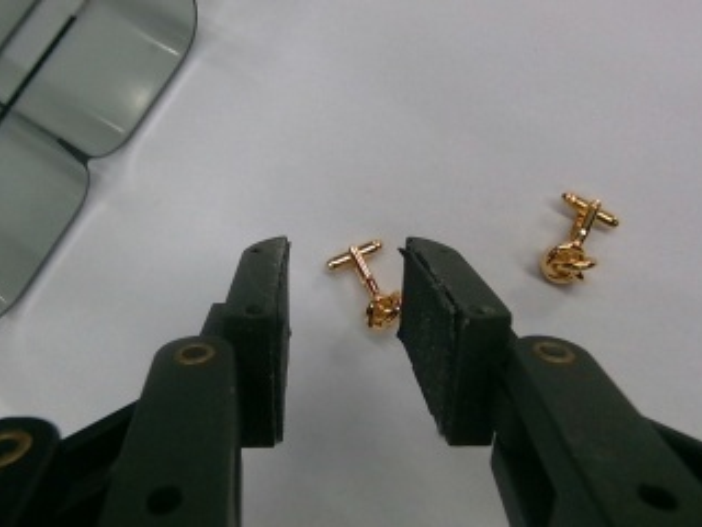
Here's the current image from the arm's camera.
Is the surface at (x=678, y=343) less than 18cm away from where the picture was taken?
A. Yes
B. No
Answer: A
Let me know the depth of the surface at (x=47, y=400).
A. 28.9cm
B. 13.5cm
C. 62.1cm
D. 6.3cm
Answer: B
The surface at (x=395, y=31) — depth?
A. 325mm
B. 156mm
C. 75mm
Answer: B
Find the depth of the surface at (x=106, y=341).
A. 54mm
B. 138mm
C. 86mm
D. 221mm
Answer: B
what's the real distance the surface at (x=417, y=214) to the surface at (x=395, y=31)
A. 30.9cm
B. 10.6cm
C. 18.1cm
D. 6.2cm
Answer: D
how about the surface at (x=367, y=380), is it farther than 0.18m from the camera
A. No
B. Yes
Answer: A
